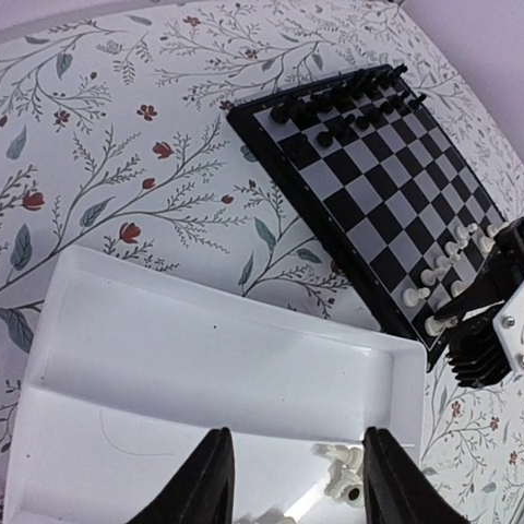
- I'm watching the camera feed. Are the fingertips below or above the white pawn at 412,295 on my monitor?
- In the picture, the fingertips are below the white pawn at 412,295.
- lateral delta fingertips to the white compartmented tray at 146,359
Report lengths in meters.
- Compared with the fingertips, the white compartmented tray sits off to the side by 0.094 m to the left.
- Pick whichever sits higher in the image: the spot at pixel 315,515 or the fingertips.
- The fingertips are higher in the image.
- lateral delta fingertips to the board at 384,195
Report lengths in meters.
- Compared with the fingertips, the board sits off to the side by 0.080 m to the right.
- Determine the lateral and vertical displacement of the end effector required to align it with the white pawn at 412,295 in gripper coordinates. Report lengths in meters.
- Aligning the claw with the white pawn at 412,295 in gripper coordinates takes 0.096 m to the right and 0.075 m down.
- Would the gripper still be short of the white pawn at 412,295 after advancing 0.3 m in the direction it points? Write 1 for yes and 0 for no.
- 0
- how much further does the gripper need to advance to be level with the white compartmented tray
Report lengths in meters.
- Depth-wise, along the approach, the white compartmented tray lies in front of the fingers by 0.101 m.
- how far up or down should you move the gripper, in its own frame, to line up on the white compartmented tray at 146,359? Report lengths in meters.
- The gripper's vertical error to the white compartmented tray at 146,359, expressed in its own frame, is 0.061 m down.
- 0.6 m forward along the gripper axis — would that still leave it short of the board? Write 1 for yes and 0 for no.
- 0
